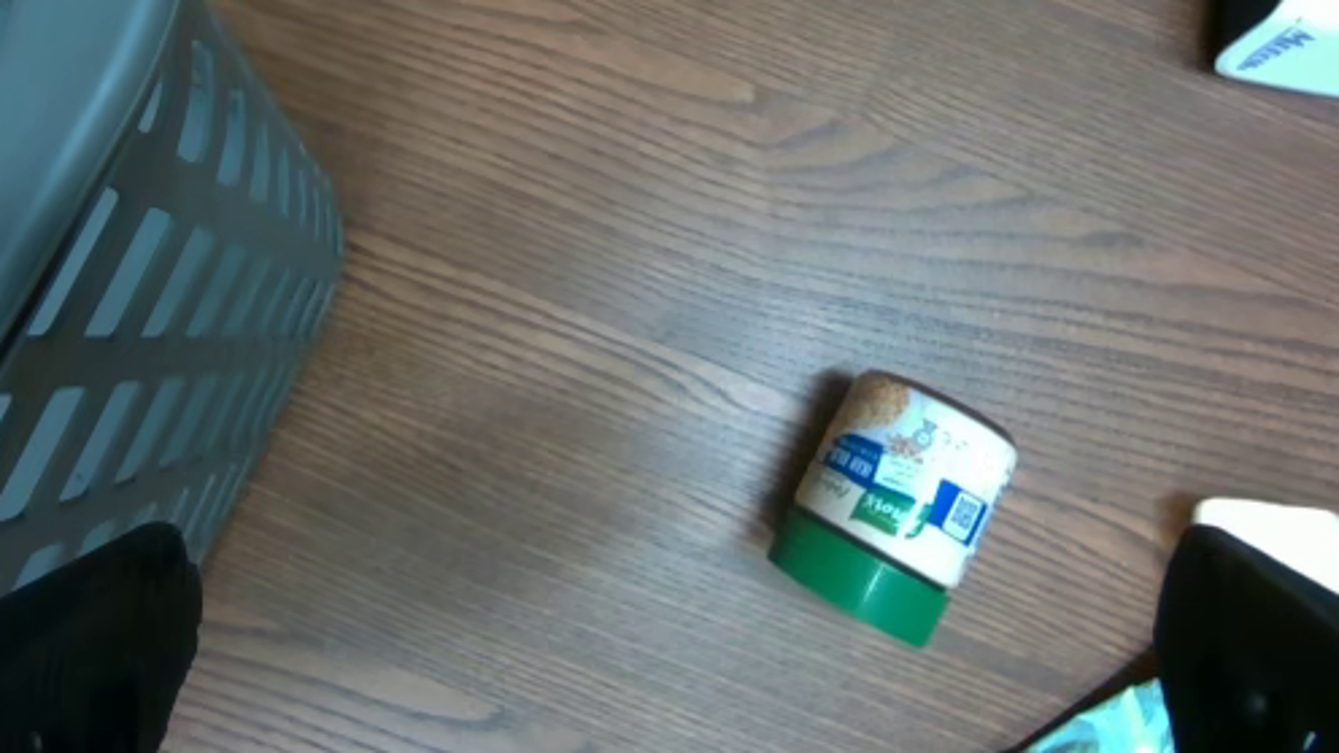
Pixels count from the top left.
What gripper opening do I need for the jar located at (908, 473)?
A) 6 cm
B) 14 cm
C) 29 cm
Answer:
A) 6 cm
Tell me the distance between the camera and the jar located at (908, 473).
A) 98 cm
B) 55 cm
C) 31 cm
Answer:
C) 31 cm
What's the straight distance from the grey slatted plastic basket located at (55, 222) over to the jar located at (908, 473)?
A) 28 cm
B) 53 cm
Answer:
A) 28 cm
